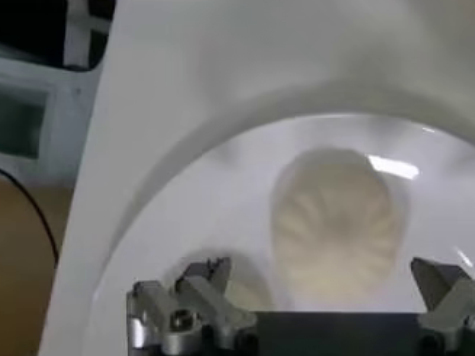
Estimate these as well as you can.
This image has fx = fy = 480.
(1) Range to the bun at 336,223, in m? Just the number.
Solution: 0.305
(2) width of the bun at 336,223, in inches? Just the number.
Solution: 3.4
